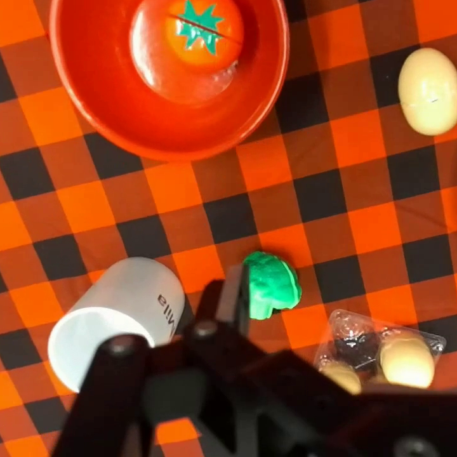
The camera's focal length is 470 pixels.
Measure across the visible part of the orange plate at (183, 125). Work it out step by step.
Actual size ≈ 15.5 cm
Edge pixels: (61, 79), (283, 79)
Size in pixels = 283 - 61 = 222 px
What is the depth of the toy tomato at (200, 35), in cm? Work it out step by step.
Actual size ≈ 5.3 cm
Edge pixels: (165, 35), (242, 35)
Size in pixels = 242 - 165 = 77 px
Distance = focal length · actual size / size in pixels = 470 · 5.3 / 77 = 32.4 cm
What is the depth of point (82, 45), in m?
0.336
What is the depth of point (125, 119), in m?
0.351
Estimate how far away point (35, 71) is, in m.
0.374
